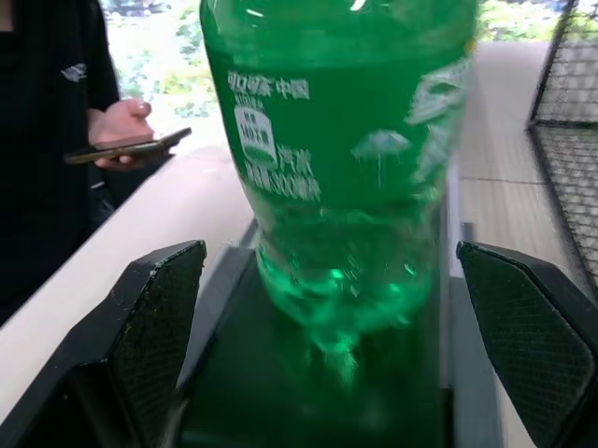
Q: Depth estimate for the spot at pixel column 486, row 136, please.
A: 36.3cm
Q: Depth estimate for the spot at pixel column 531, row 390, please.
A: 6.9cm
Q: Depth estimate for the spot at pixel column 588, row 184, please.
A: 29.5cm
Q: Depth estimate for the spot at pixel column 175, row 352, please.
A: 7.8cm
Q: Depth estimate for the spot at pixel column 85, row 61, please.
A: 56.4cm
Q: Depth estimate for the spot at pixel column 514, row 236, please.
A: 25.6cm
